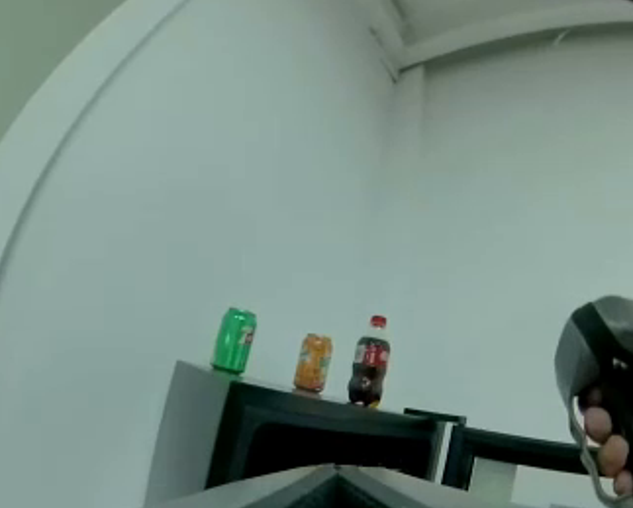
Question: Give me the range from the camera to the spot at (159, 355). [centimeters]
Answer: 52.5

Question: Checking: how far is the spot at (202, 314) from the spot at (347, 240)? [centimeters]
Answer: 58.7

Question: Which is further into the scene, the spot at (202, 314) or the spot at (569, 185)?
Answer: spot at (569, 185)

Question: By how much does the camera's distance to the spot at (390, 73) exceed its distance to the spot at (347, 240)? [centimeters]
Answer: 49.0

Question: What is the true 3D distance from the spot at (569, 185) to the spot at (390, 73)? [centimeters]
Answer: 108.7

Question: So which is further, the spot at (108, 295) or the spot at (420, 485)?
Answer: spot at (108, 295)

Question: Next, the distance between the spot at (159, 355) and the spot at (420, 485). [centimeters]
Answer: 58.3

